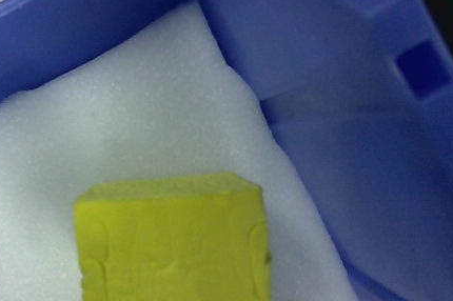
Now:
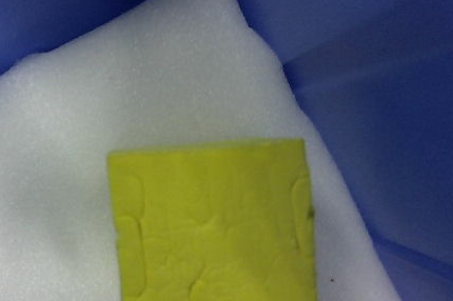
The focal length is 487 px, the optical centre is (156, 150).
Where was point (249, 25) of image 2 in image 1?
[227, 63]
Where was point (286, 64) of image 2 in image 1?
[262, 101]
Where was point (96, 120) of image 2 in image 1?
[78, 154]
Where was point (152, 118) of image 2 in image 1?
[132, 152]
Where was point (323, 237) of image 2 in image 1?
[298, 269]
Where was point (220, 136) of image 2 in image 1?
[198, 170]
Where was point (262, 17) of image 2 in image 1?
[237, 57]
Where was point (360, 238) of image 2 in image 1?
[334, 270]
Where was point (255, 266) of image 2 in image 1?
out of view
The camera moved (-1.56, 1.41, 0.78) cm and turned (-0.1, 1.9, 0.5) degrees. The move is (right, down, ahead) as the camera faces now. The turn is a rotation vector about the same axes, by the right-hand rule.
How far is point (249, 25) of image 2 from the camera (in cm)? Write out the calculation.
Same point in image 1: (227, 63)
Lens distortion: small
Corrected for the turn = (227, 63) rotated by (0.1, -1.9, -0.5) degrees = (210, 62)
Shift in x = 210 - 249 = -39 px
Pixels from centre = 210 - 156 = 54 px
Depth = (focal length × move right - pixels from centre × move ahead) / shift = (487 × (-1.56) - 54 × 0.78) / (-39) = (-759.72 - 42.12) / (-39) = -801.84 / (-39) = 20.6 cm
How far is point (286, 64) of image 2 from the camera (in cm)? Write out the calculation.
Same point in image 1: (262, 101)
Lens distortion: small
Corrected for the turn = (262, 101) rotated by (0.1, -1.9, -0.5) degrees = (245, 100)
Shift in x = 245 - 286 = -41 px
Pixels from centre = 245 - 156 = 89 px
Depth = (focal length × move right - pixels from centre × move ahead) / shift = (487 × (-1.56) - 89 × 0.78) / (-41) = (-759.72 - 69.42) / (-41) = -829.14 / (-41) = 20.2 cm
